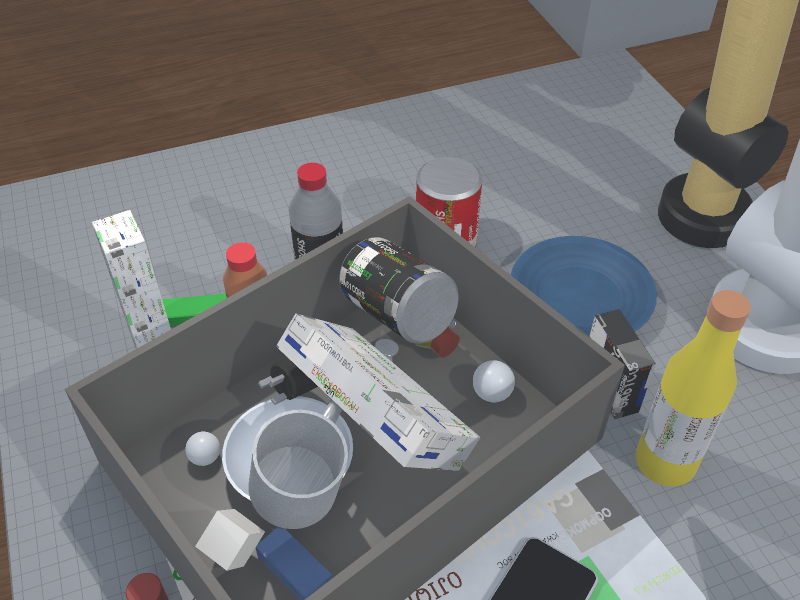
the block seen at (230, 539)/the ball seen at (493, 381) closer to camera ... block
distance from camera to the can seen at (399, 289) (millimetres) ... 834
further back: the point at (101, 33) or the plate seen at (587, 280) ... point at (101, 33)
